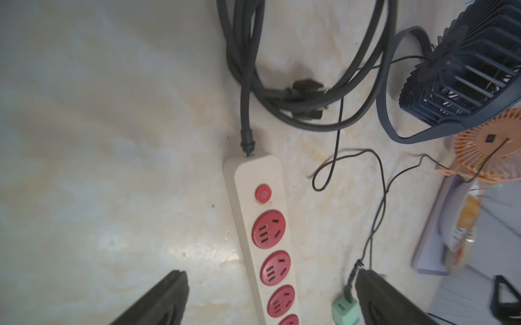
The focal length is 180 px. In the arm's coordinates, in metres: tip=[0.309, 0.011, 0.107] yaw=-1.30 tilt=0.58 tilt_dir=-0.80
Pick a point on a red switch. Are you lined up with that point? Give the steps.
Red switch: pixel (263, 192)
Going straight down, the gripper lands at: (217, 209)
Gap right in the picture ≈ 0.032 m
Gap up in the picture ≈ 0.020 m
Picture right, in the arm's axes = (cos(yaw), sin(yaw)) = (cos(-1.30), sin(-1.30)) = (0.267, -0.964)
Picture up, in the arm's axes = (-sin(yaw), cos(yaw)) = (0.964, 0.267)
Move = gap right · picture right + gap up · picture up = 0.032 · (0.267, -0.964) + 0.020 · (0.964, 0.267) = (0.028, -0.026) m
Target = tip + move = (0.309, 0.011) + (0.028, -0.026) = (0.337, -0.015) m
Length of the move = √(0.028² + (-0.026)²) = 0.038 m
Lined up (within 0.02 m)? 0.038 ≥ 0.02, so no
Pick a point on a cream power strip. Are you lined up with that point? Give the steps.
Cream power strip: pixel (254, 174)
Going straight down, the gripper lands at: (217, 209)
Gap right in the picture ≈ 0.023 m
Gap up in the picture ≈ 0.036 m
Picture right, in the arm's axes = (cos(yaw), sin(yaw)) = (cos(-1.30), sin(-1.30)) = (0.267, -0.964)
Picture up, in the arm's axes = (-sin(yaw), cos(yaw)) = (0.964, 0.267)
Move = gap right · picture right + gap up · picture up = 0.023 · (0.267, -0.964) + 0.036 · (0.964, 0.267) = (0.041, -0.013) m
Target = tip + move = (0.309, 0.011) + (0.041, -0.013) = (0.350, -0.002) m
Length of the move = √(0.041² + (-0.013)²) = 0.043 m
Lined up (within 0.02 m)? 0.043 ≥ 0.02, so no
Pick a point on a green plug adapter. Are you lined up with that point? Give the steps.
Green plug adapter: pixel (346, 310)
Going straight down, the gripper lands at: (217, 209)
Gap right in the picture ≈ 0.192 m
Gap up in the picture ≈ -0.198 m
Picture right, in the arm's axes = (cos(yaw), sin(yaw)) = (cos(-1.30), sin(-1.30)) = (0.267, -0.964)
Picture up, in the arm's axes = (-sin(yaw), cos(yaw)) = (0.964, 0.267)
Move = gap right · picture right + gap up · picture up = 0.192 · (0.267, -0.964) + (-0.198) · (0.964, 0.267) = (-0.140, -0.238) m
Target = tip + move = (0.309, 0.011) + (-0.140, -0.238) = (0.169, -0.227) m
Length of the move = √((-0.140)² + (-0.238)²) = 0.276 m
Lined up (within 0.02 m)? 0.276 ≥ 0.02, so no
